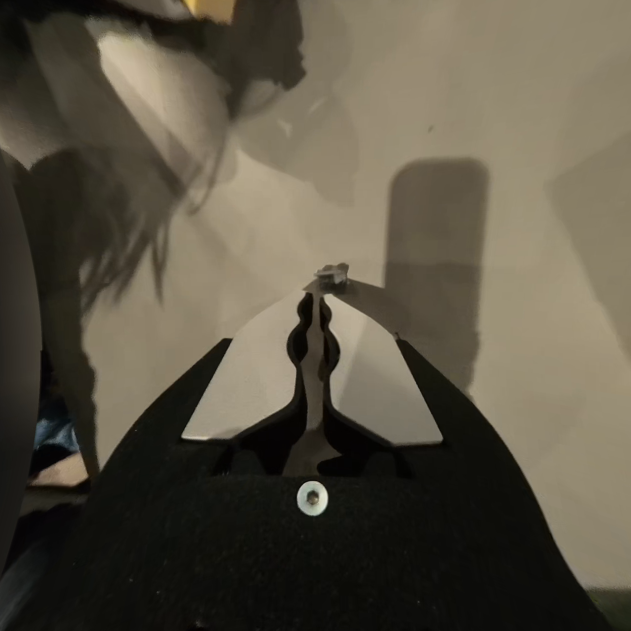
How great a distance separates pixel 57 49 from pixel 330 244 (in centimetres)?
27.7

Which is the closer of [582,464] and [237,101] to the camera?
[582,464]

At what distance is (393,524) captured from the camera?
46mm

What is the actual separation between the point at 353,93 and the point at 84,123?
21.0cm

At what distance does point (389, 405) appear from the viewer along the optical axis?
0.236 feet

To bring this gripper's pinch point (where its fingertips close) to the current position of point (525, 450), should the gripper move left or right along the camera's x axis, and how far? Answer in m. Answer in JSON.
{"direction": "right", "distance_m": 0.107}

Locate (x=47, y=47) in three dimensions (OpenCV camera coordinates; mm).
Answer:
(-216, -216, 213)

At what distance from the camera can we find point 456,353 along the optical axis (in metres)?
0.143

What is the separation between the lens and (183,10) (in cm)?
10.5

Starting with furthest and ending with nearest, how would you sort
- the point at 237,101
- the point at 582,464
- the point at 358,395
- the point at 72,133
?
the point at 72,133, the point at 237,101, the point at 582,464, the point at 358,395

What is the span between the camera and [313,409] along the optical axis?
0.540 ft

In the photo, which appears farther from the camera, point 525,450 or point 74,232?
point 74,232

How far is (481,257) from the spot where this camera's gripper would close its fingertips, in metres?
0.089

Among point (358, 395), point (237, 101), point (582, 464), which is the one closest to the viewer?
point (358, 395)

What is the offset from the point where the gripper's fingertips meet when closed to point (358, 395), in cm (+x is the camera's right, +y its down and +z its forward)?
(1.2, 3.2, -6.9)

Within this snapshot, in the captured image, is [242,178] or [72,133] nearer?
[242,178]

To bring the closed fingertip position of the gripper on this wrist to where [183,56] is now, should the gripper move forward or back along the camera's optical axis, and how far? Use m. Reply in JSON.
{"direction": "forward", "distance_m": 0.038}

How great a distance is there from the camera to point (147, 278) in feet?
0.639

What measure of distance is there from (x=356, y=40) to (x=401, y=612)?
23.1cm

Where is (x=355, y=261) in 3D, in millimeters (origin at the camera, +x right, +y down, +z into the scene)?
(23, -32, 156)

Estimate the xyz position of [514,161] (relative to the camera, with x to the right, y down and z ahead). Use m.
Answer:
(0.101, -0.078, 0.134)

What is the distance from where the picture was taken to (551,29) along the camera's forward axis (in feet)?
0.420

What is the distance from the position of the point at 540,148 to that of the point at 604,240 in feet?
0.177

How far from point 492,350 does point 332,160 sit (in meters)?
0.139

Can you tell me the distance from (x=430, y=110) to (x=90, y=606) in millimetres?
208

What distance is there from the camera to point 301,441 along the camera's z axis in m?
0.168

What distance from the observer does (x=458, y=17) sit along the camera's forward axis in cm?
13.8
